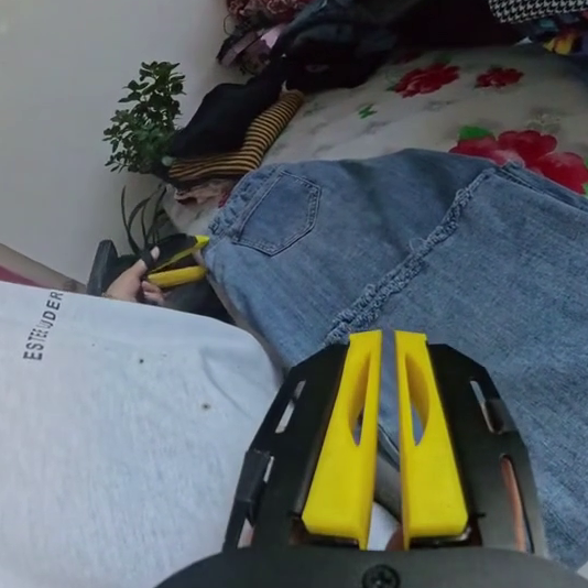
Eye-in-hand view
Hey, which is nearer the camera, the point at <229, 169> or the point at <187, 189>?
the point at <229, 169>
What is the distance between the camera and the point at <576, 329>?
8.0 in
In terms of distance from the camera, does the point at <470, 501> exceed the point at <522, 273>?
nope
